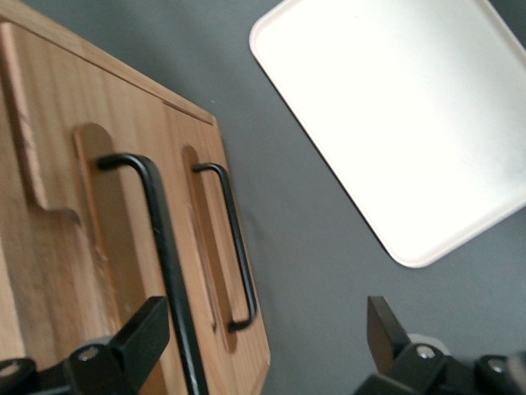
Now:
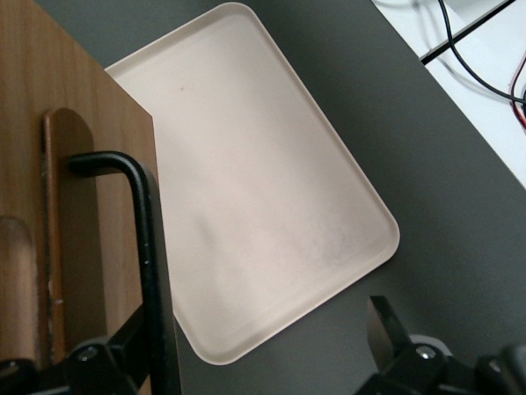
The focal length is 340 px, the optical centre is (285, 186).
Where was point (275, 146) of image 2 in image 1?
[455, 67]
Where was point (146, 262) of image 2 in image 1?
moved
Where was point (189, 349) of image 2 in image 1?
[383, 255]
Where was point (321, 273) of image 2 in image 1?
[504, 186]
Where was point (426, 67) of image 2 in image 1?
out of view
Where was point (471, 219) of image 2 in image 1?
out of view
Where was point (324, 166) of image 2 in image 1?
[506, 84]
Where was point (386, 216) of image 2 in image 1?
out of view
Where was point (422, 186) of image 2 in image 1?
out of view
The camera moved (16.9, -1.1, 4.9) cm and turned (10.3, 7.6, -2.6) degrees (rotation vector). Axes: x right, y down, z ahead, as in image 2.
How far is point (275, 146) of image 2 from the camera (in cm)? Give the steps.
In image 1: (455, 67)
Lens distortion: small
Without the rotation = (455, 67) rotated by (-10.3, -7.6, 2.6) degrees = (399, 143)
Parallax in x = 399 - 275 = 124 px
Pixels from centre = 399 - 285 = 114 px
Depth = (focal length * move right - pixels from centre * move ahead) / parallax = (340 * 16.9 - 114 * 4.9) / 124 = (5746 - 558.6) / 124 = 5187.4 / 124 = 41.8 cm
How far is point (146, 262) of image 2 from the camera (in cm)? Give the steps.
In image 1: it moved, so can't triangulate
Depth ~ 12.3 cm
